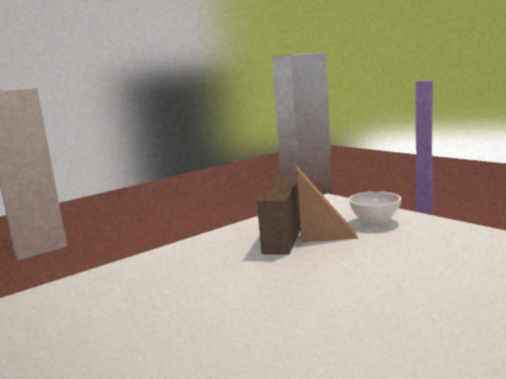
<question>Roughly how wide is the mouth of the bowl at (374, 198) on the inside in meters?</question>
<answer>approx. 0.107 m</answer>
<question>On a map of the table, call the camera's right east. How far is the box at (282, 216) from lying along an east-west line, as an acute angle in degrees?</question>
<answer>approx. 76 deg</answer>
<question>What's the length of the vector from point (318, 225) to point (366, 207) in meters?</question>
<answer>approx. 0.115 m</answer>
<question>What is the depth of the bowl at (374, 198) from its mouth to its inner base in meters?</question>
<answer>approx. 0.053 m</answer>
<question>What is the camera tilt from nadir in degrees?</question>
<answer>approx. 76 deg</answer>
